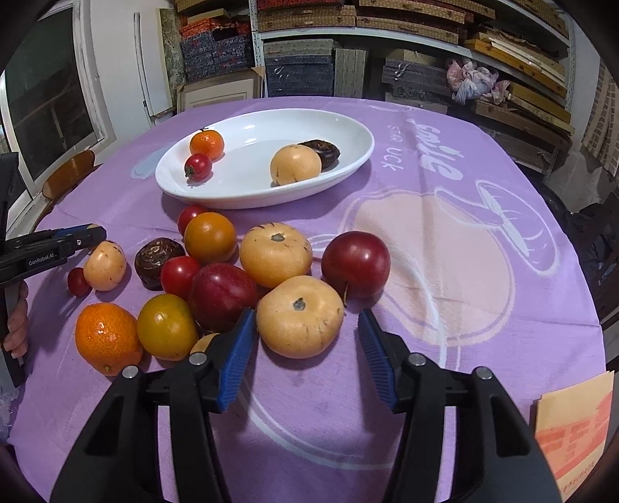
deeper object, the red plum at (355, 264) vs the red tomato at (198, 166): the red tomato
depth to the white oval plate at (239, 199): 17 cm
the pale orange-yellow fruit at (299, 317) distance to camera: 11 cm
the dark plum at (224, 295) depth estimate: 11 cm
the point at (168, 83) farther than the mandarin at (206, 144) by: 84 cm
direct distance the red plum at (355, 264)–the white oval plate at (239, 199): 10 cm
the point at (249, 378) distance from viewpoint: 11 cm
